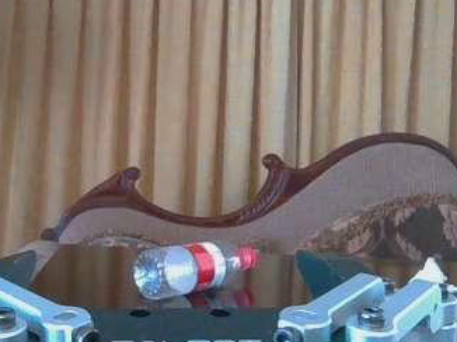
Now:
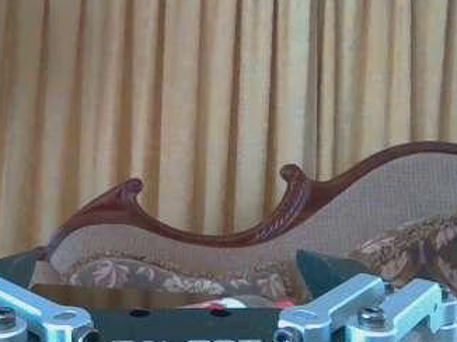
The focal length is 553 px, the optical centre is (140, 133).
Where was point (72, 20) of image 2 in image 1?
[73, 23]
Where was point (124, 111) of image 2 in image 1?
[121, 107]
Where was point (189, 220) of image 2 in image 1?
[182, 204]
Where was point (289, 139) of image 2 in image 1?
[271, 131]
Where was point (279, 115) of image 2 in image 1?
[263, 110]
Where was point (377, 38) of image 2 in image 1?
[352, 39]
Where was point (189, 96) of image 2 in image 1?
[181, 92]
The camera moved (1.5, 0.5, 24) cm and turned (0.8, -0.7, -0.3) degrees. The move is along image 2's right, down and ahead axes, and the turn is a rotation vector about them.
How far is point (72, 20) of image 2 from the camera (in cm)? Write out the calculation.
Match in image 1: (73, 23)
Lens distortion: small
With the camera's turn undone = (73, 23) rotated by (-0.8, 0.7, 0.3) degrees = (81, 31)
Disparity in y = 31 - 20 = 11 px
Pixels from centre = 31 - 133 = -102 px
Depth = (focal length × move down - pixels from centre × move ahead) / disparity = (553 × 0.5 - (-102) × 24) / 11 = (276.5 - (-2448)) / 11 = 2724.5 / 11 = 247.7 cm
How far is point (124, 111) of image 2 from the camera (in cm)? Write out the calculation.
Match in image 1: (121, 107)
Lens distortion: small
With the camera's turn undone = (121, 107) rotated by (-0.8, 0.7, 0.3) degrees = (128, 115)
Disparity in x = 128 - 124 = 4 px, too small to triangulate
Depth ≈ 245.0 cm
